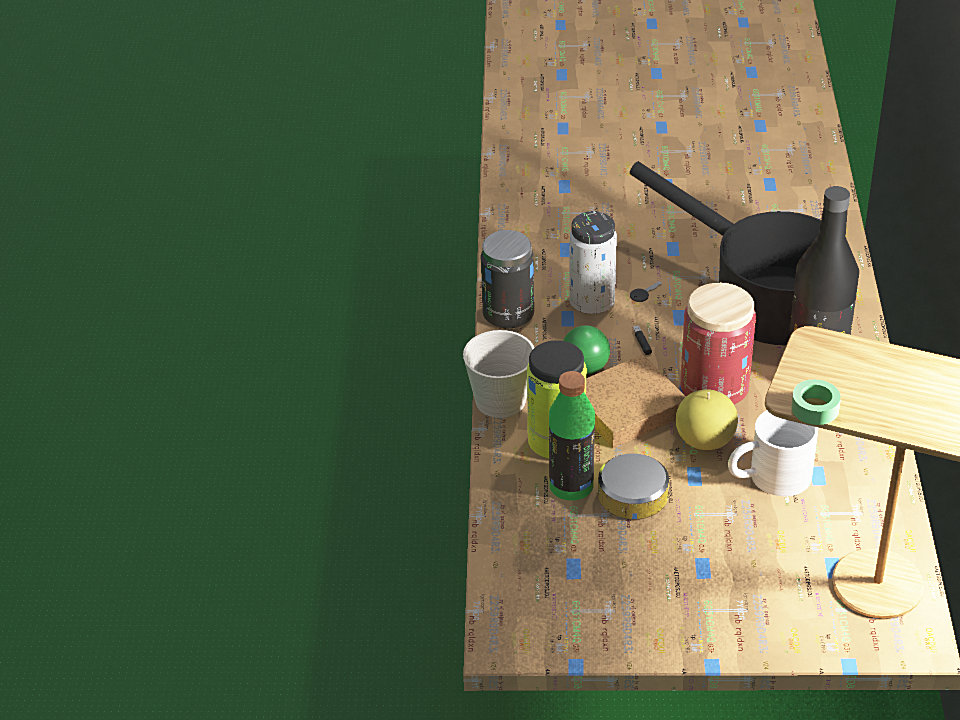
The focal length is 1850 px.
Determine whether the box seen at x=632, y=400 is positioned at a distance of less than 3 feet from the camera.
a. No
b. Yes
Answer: a
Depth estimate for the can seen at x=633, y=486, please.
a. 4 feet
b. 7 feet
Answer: b
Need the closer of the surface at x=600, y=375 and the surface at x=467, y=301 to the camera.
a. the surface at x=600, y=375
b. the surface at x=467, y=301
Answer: a
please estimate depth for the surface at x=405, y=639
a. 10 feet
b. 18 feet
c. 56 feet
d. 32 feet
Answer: a
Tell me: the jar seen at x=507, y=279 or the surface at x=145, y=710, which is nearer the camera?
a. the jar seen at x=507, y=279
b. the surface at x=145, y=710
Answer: a
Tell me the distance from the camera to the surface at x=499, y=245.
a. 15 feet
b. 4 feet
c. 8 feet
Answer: c
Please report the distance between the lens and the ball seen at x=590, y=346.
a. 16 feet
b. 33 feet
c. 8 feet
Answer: c
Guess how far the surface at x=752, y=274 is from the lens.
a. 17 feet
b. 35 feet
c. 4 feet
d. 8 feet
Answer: d
